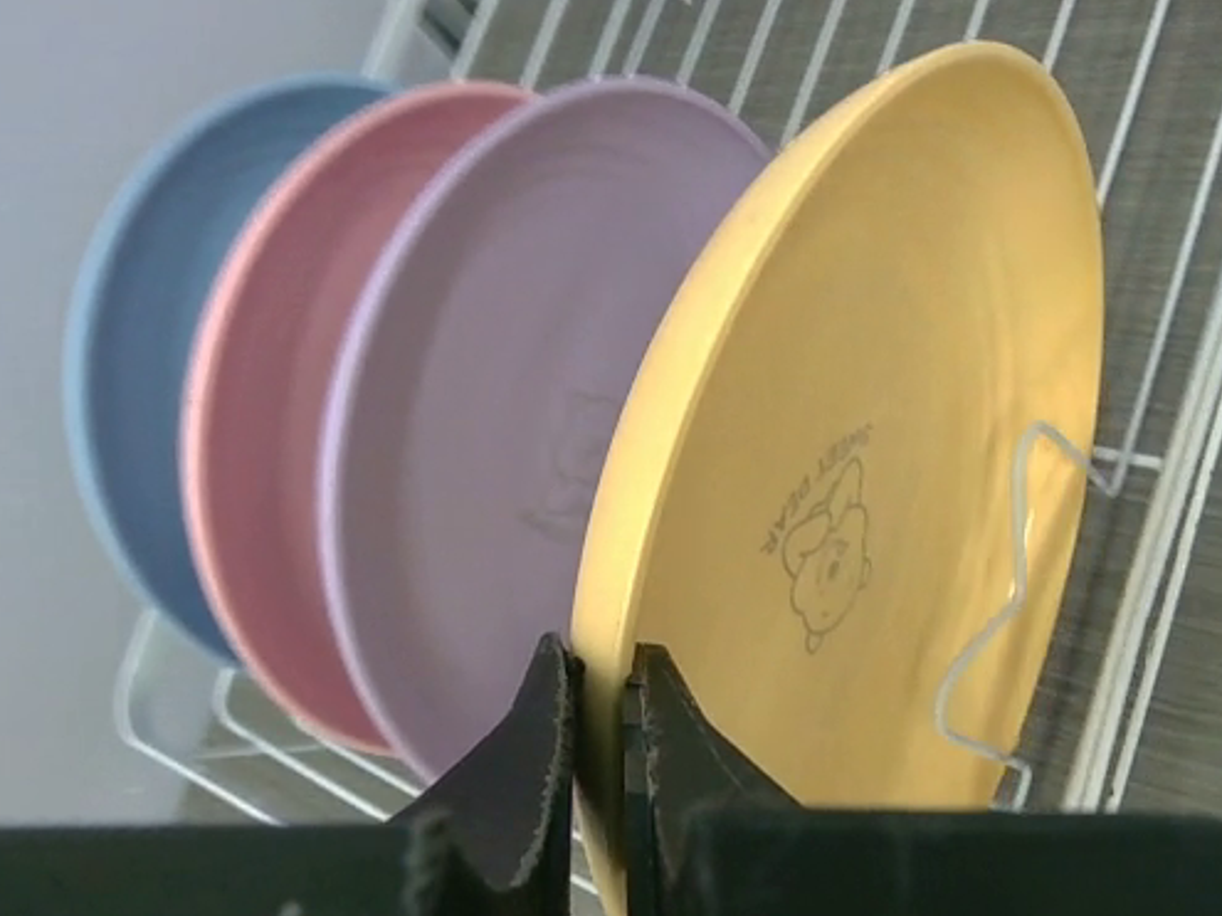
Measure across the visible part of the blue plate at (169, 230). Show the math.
Real size ≈ 14.1 cm
Edges: (124, 577), (261, 87)
Apparent size = sqrt((261 - 124)^2 + (577 - 87)^2) = 509 px
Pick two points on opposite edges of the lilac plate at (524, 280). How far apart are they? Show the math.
Real size ≈ 16.0 cm
Edges: (361, 698), (628, 79)
Apparent size = sqrt((628 - 361)^2 + (698 - 79)^2) = 674 px
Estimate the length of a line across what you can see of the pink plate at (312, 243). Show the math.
Real size ≈ 14.9 cm
Edges: (259, 680), (389, 99)
Apparent size = sqrt((389 - 259)^2 + (680 - 99)^2) = 595 px
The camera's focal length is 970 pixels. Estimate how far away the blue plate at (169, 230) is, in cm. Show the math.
Depth = focal length * real size / apparent size = 970 * 14.1 / 509 = 26.9 cm
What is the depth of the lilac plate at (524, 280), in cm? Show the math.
Depth = focal length * real size / apparent size = 970 * 16.0 / 674 = 23.0 cm
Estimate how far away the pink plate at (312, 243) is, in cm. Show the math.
Depth = focal length * real size / apparent size = 970 * 14.9 / 595 = 24.3 cm
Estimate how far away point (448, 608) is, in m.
0.242
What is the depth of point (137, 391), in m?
0.267
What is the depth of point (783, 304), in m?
0.160
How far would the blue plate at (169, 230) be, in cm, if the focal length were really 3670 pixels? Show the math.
Depth = focal length * real size / apparent size = 3670 * 14.1 / 509 = 101.7 cm
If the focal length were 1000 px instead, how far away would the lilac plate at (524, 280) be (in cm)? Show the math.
Depth = focal length * real size / apparent size = 1000 * 16.0 / 674 = 23.7 cm
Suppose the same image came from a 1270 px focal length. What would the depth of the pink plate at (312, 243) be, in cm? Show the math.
Depth = focal length * real size / apparent size = 1270 * 14.9 / 595 = 31.8 cm
